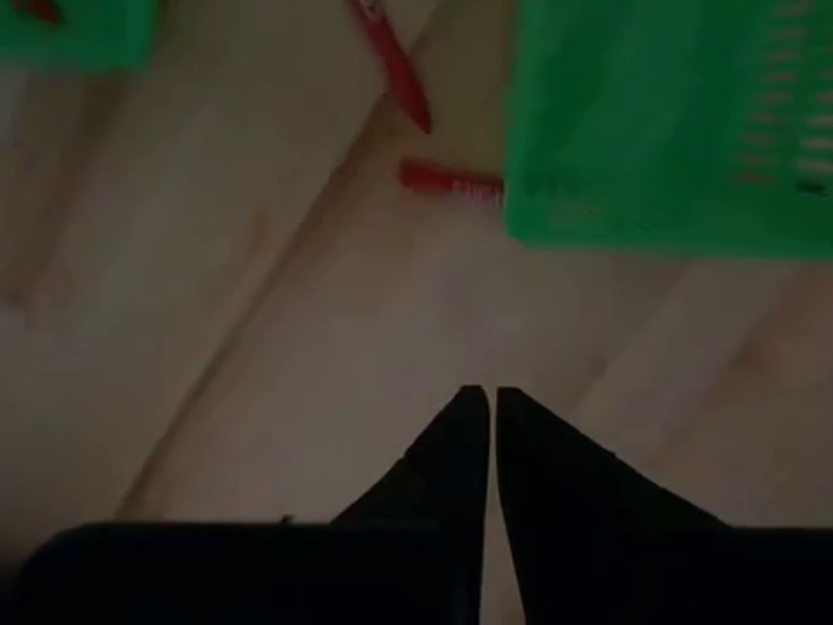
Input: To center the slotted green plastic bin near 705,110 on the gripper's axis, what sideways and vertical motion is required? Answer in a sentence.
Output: You'd move 3.5 inches right and 2.2 inches up.
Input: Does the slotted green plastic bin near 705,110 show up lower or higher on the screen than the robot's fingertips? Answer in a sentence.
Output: The slotted green plastic bin near 705,110 is higher in the picture.
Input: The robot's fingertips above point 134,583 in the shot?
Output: Yes.
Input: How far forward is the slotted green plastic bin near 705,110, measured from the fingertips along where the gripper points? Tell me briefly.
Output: The slotted green plastic bin near 705,110: 5.1 inches.
